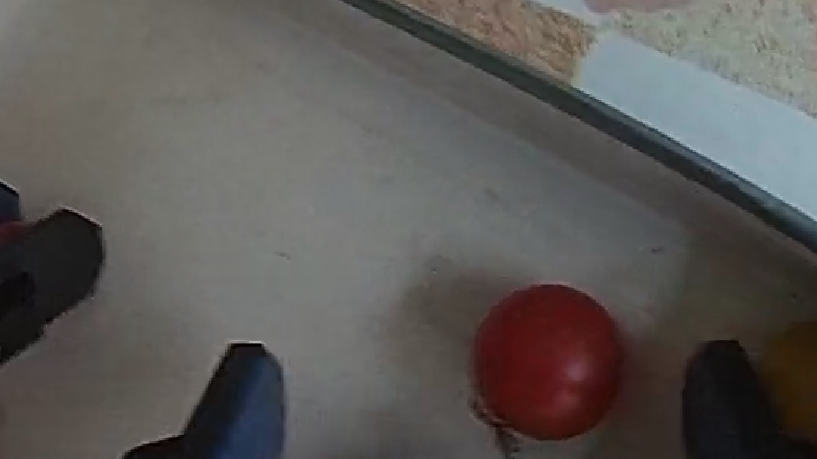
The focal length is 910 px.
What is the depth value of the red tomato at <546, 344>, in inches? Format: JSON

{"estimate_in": 4.8}

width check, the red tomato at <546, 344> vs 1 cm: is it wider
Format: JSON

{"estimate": true}

